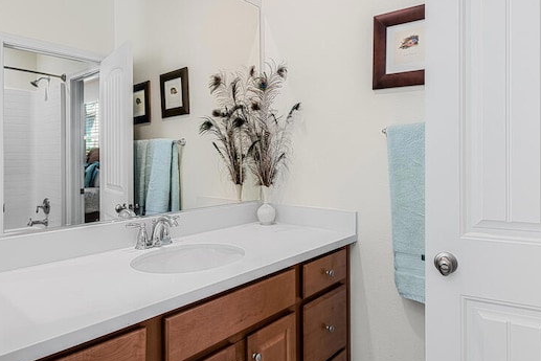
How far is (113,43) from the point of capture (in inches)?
56.4

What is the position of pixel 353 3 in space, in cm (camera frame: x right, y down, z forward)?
(37, -79, 167)

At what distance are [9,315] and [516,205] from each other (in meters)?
1.29

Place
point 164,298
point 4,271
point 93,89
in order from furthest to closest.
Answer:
point 93,89 > point 4,271 > point 164,298

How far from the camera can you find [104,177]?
144 cm

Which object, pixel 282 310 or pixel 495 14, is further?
pixel 282 310

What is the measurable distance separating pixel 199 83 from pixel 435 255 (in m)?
1.24

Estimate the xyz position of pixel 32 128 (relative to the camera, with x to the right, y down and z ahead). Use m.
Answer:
(-0.77, -0.17, 1.25)

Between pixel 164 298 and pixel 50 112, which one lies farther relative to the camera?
pixel 50 112

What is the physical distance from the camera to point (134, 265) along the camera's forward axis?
130 cm

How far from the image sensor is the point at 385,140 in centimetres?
160

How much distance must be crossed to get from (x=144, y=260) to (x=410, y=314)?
1.08 meters

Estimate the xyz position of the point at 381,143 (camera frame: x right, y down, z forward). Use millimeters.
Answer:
(475, -157, 1611)

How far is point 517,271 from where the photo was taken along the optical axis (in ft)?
3.44

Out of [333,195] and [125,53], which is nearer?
[125,53]

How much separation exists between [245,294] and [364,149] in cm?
85

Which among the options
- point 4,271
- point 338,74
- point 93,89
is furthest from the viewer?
point 338,74

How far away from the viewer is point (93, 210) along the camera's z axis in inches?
55.1

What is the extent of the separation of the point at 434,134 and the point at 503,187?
243 millimetres

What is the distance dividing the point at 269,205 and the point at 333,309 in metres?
0.60

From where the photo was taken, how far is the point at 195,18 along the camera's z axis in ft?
5.71

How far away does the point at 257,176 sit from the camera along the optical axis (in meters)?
1.97

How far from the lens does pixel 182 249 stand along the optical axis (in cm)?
149
